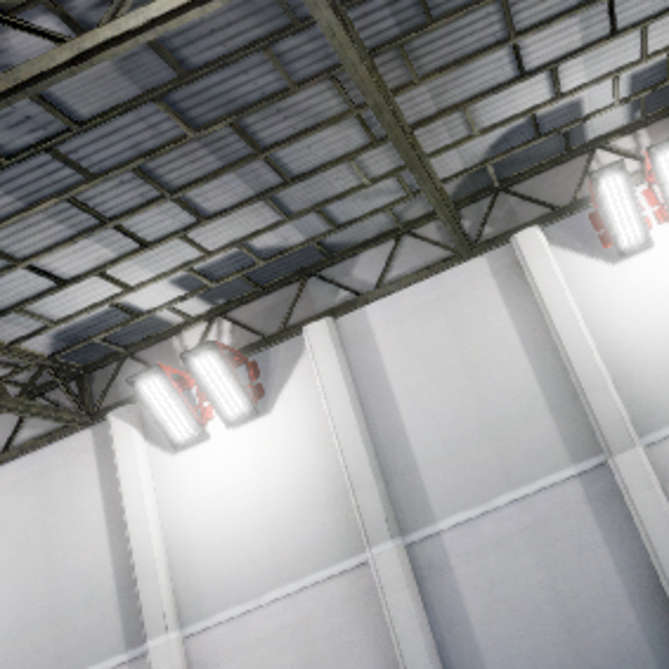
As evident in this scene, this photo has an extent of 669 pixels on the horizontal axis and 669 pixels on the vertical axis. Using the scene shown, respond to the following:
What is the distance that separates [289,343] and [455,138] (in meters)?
4.81

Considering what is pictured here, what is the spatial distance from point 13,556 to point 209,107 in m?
9.38

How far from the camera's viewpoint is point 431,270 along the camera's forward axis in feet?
43.5

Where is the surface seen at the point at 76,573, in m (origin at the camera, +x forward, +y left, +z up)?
(14.35, 4.20, -3.93)

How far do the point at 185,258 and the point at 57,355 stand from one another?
3.40 m

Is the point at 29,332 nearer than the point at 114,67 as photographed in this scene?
No

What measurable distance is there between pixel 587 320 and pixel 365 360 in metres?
3.86

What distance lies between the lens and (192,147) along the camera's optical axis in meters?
10.1

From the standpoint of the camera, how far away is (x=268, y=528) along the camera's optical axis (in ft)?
43.5

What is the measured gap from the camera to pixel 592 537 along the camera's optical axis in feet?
37.0

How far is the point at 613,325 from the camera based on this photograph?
38.8 ft

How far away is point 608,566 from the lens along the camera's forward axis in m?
11.1

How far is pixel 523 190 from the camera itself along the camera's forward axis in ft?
42.7

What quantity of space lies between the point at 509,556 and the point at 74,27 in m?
9.18

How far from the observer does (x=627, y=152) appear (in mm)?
12377

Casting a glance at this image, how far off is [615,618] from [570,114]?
7.74 meters

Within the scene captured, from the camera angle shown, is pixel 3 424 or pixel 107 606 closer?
pixel 107 606

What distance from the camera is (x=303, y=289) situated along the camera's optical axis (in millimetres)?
14152

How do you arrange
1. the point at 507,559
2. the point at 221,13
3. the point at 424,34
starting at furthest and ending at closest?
the point at 507,559
the point at 424,34
the point at 221,13

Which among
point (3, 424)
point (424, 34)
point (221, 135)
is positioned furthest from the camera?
point (3, 424)

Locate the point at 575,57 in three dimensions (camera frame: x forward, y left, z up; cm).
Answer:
(1024, -352, 404)

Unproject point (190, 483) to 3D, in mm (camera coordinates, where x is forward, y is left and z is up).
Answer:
(13975, 2332, -2456)

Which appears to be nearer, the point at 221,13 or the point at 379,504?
the point at 221,13
